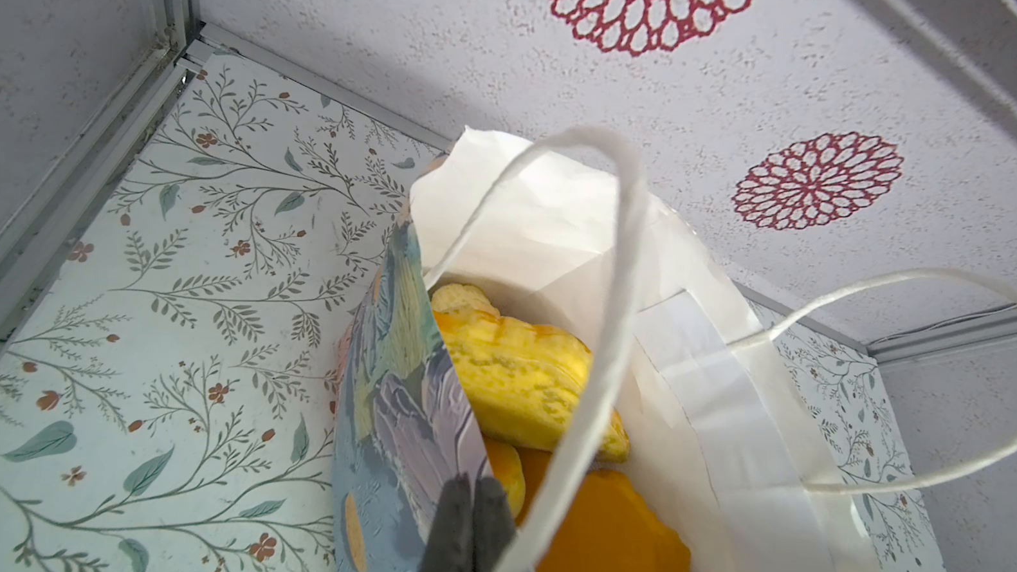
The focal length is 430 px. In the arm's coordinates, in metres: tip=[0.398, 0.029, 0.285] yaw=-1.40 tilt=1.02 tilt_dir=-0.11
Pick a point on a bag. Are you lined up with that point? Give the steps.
Bag: at (514, 221)
Where the gripper would land if it went straight down: (374, 507)
Gap right in the image: about 0.052 m
Gap up in the image: about 0.117 m
Image right, in the arm's axes = (cos(yaw), sin(yaw)) = (cos(-1.40), sin(-1.40)) = (0.170, -0.985)
Image up, in the arm's axes = (-sin(yaw), cos(yaw)) = (0.985, 0.170)
Move = gap right * image right + gap up * image up = 0.052 * (0.170, -0.985) + 0.117 * (0.985, 0.170) = (0.124, -0.031) m
New position = tip + move = (0.398, 0.029) + (0.124, -0.031) = (0.522, -0.002) m
Length of the move = sqrt(0.124^2 + (-0.031)^2) = 0.128 m
Lined up (within 0.02 m)? 0.128 >= 0.02, so no
